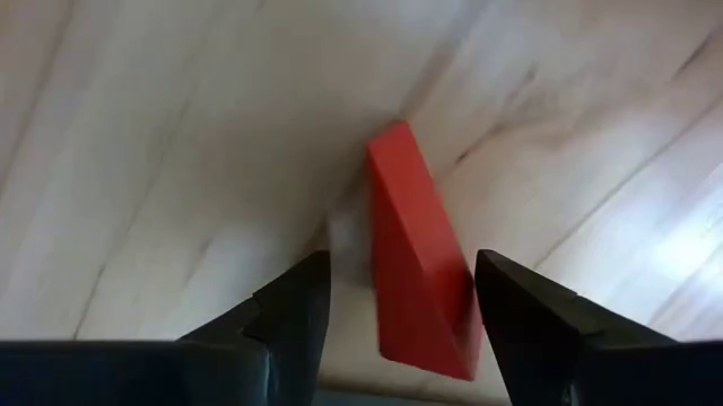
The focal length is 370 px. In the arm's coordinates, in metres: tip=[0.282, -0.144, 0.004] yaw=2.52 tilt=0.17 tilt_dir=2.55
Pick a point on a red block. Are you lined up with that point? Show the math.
Red block: at (415, 254)
Where the gripper would land: (400, 268)
Offset right in the picture ≈ 0.002 m
Offset up in the picture ≈ 0.010 m
Picture right, in the arm's axes = (cos(yaw), sin(yaw)) = (cos(2.52), sin(2.52)) = (-0.813, 0.582)
Picture up, in the arm's axes = (-sin(yaw), cos(yaw)) = (-0.582, -0.813)
Move = offset right · picture right + offset up · picture up = 0.002 · (-0.813, 0.582) + 0.010 · (-0.582, -0.813) = (-0.007, -0.007) m
New position = tip + move = (0.282, -0.144) + (-0.007, -0.007) = (0.275, -0.151) m
Length of the move = √((-0.007)² + (-0.007)²) = 0.010 m
Lined up (within 0.02 m)? 0.010 < 0.02, so yes
